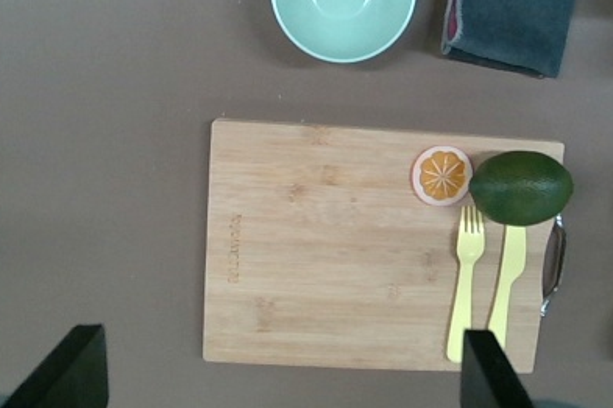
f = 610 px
distance, fingertips to the yellow fork at pixel 470,249: 44 cm.
the orange slice side-to-side offset from the fingertips: 12 cm right.
the cutting board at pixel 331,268 offset from the jaw tips along pointing direction: 40 cm.
left or right from the jaws to the cutting board: Right.
